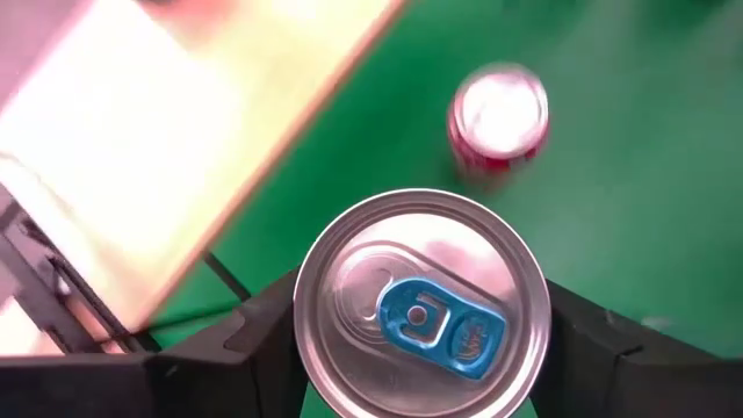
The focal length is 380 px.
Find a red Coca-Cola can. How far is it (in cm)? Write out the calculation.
Pixel: (499, 114)
Endpoints: (450, 143), (546, 95)
Span in the image = sqrt((546 - 450)^2 + (143 - 95)^2) = 107 px
True span: about 6.3 cm
Distance = focal length * true span / span in the image = 380 * 6.3 / 107 = 22.4 cm
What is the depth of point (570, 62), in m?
0.340
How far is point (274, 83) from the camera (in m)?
0.236
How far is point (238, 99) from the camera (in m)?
0.239
